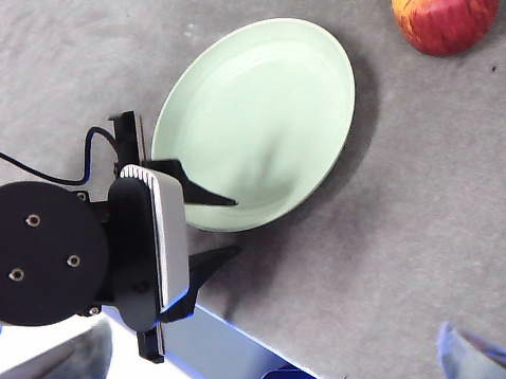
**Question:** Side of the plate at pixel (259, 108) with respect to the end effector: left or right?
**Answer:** left

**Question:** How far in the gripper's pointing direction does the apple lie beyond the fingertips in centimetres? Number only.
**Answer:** 23.5

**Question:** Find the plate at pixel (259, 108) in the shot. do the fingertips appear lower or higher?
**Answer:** lower

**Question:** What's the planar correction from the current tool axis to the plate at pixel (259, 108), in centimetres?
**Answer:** 1.7 to the left / 3.0 up

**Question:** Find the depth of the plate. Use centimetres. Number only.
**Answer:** 43.7

